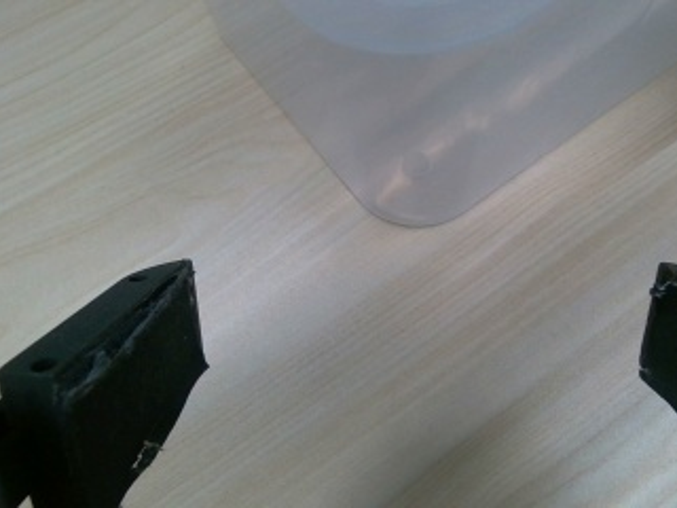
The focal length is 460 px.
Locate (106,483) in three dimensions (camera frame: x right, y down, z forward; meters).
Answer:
(-0.033, 0.033, 0.069)

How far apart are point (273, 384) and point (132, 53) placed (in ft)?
0.617

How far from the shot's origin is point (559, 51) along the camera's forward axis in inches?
8.02

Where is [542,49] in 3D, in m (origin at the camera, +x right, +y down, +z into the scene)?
(0.095, -0.095, 0.206)

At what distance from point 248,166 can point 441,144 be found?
84 millimetres

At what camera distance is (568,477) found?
13.6 cm

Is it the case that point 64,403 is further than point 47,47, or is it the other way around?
point 47,47

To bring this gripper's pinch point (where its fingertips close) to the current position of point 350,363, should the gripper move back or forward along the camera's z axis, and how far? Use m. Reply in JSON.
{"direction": "forward", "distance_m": 0.051}

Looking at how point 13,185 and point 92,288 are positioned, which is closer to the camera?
point 92,288

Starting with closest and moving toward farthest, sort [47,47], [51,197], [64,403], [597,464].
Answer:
1. [64,403]
2. [597,464]
3. [51,197]
4. [47,47]

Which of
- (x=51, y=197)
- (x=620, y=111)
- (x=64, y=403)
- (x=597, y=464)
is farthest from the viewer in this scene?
(x=51, y=197)

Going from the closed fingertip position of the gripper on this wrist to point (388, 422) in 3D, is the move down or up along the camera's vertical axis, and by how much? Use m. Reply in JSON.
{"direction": "down", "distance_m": 0.049}

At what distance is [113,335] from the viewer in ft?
0.236

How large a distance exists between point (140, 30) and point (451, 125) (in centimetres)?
17.5

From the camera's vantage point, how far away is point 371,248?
17.9 centimetres

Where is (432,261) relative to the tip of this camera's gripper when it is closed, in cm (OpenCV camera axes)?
(1.6, -0.5, 6.1)

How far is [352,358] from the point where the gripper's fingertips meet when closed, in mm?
61

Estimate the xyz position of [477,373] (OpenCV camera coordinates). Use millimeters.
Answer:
(48, 41, 154)

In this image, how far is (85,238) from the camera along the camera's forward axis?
202 millimetres

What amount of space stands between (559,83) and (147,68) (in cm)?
19.9

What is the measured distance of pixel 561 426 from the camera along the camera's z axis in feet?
0.468

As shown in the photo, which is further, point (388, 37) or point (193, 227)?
point (388, 37)

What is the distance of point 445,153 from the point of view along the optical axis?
0.625 feet

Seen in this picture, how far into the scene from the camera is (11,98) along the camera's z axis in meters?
0.243

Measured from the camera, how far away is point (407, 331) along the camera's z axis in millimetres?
164

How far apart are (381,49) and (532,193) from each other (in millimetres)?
104

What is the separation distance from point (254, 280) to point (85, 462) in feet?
0.388
